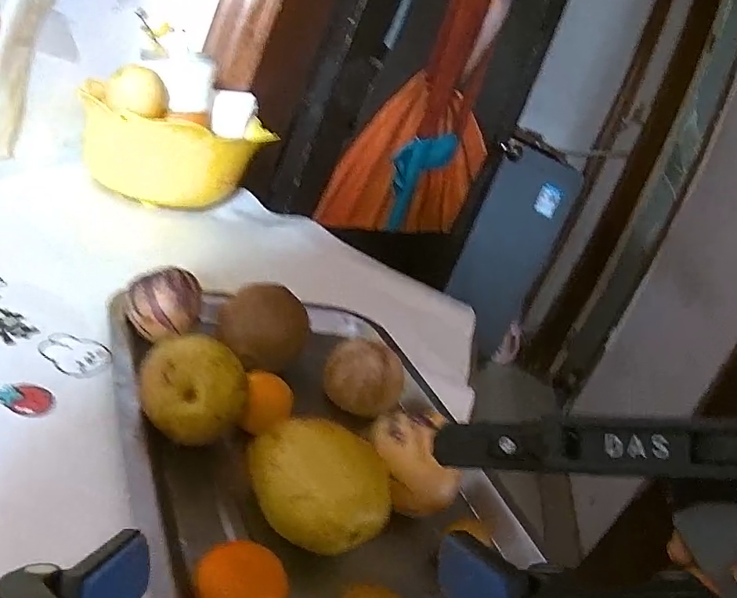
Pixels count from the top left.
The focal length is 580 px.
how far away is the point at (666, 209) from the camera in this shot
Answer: approx. 2173 millimeters
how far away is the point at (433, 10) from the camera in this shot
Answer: approx. 980 millimeters
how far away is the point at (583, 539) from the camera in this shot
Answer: approx. 1214 millimeters
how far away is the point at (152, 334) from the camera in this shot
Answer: approx. 323 millimeters
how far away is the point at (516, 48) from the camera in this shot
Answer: approx. 1297 millimeters
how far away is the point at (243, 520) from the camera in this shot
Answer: approx. 237 millimeters
